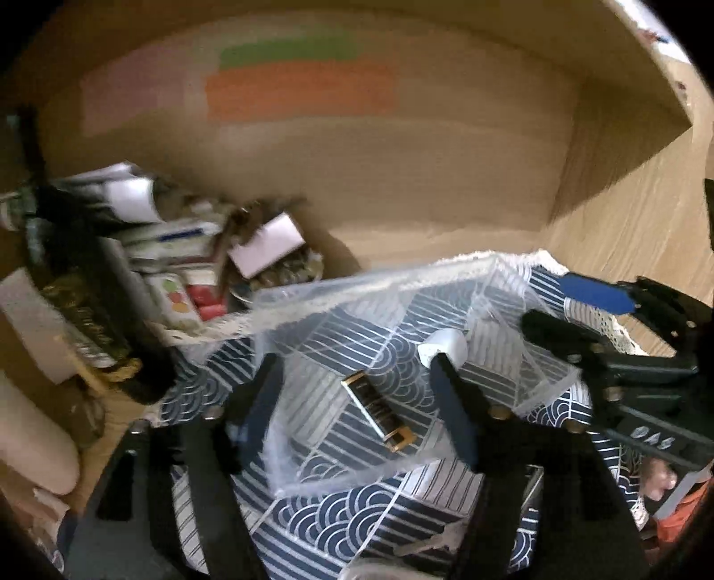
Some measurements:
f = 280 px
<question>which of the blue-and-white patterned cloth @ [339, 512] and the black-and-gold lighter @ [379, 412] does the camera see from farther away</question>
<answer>My answer is the black-and-gold lighter.</answer>
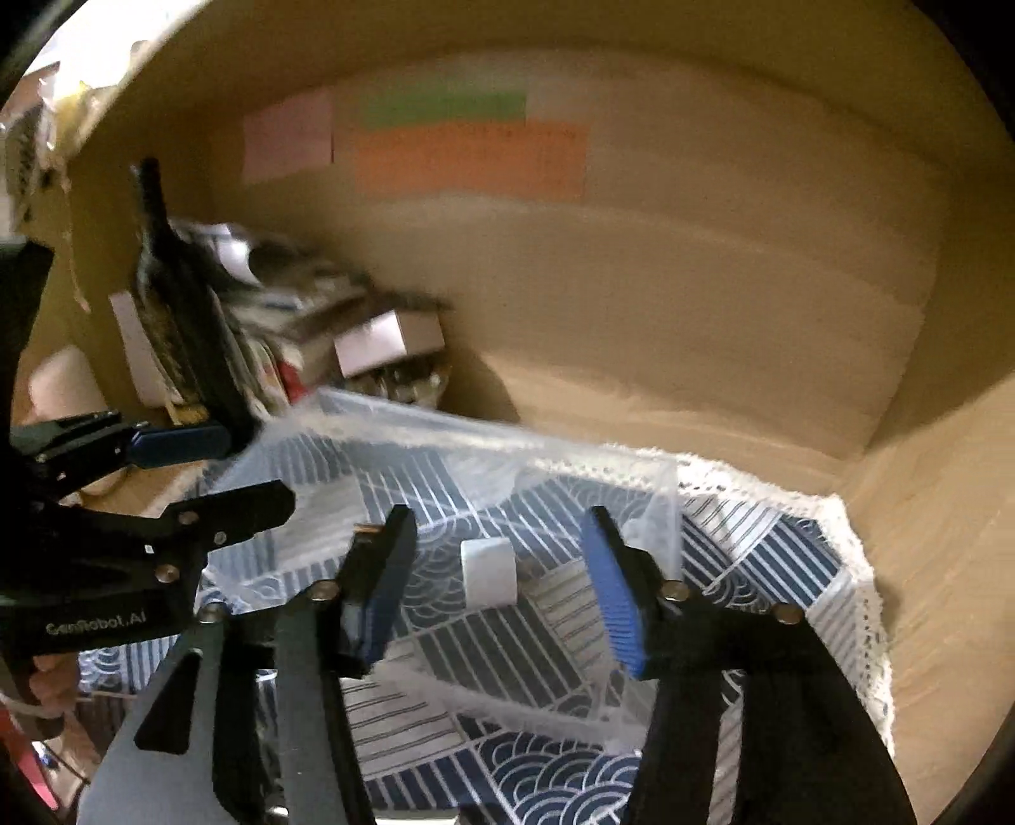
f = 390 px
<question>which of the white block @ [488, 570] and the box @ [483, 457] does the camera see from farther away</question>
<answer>My answer is the box.</answer>
